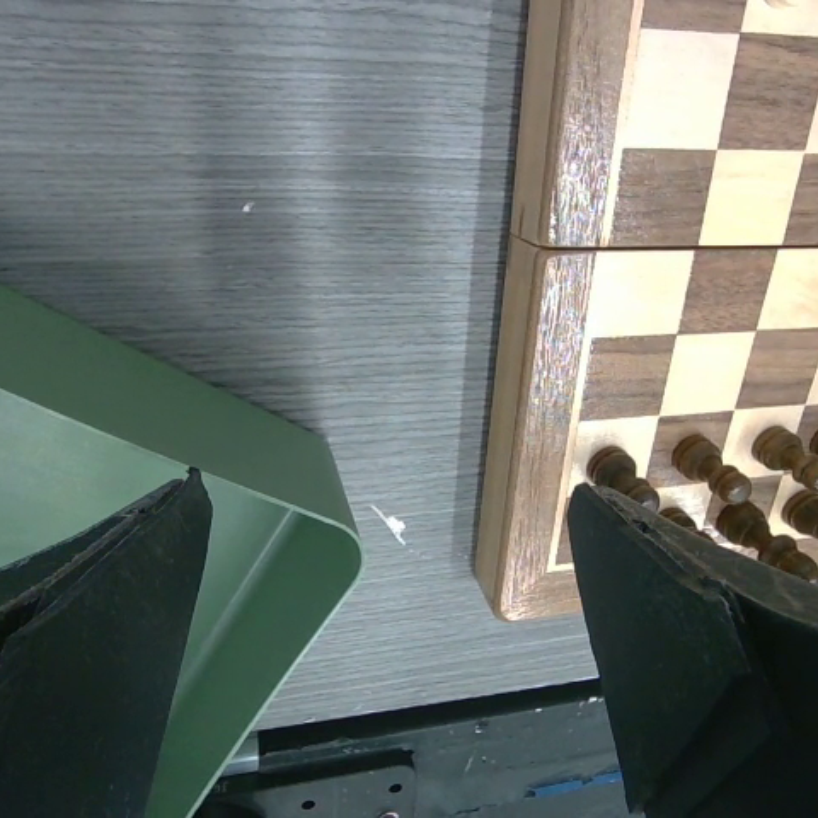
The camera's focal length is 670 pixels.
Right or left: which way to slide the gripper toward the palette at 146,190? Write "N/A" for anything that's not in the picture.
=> N/A
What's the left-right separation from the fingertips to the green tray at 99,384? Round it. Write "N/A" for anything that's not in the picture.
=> Left 7 cm.
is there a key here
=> No.
